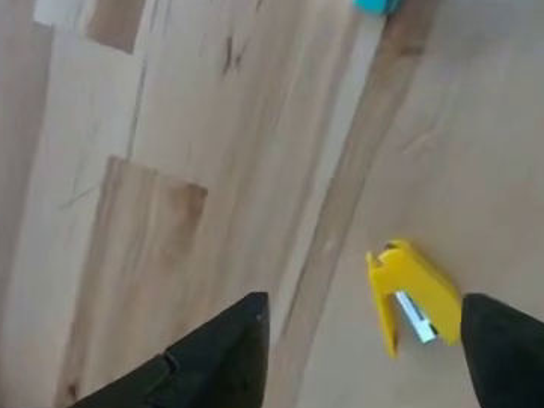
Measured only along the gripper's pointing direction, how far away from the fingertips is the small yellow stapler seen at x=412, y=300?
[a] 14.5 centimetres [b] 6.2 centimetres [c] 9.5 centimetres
b
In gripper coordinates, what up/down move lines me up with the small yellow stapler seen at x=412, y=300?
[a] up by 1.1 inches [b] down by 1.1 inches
b
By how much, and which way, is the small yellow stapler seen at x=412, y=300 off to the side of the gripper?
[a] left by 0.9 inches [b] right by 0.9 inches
b
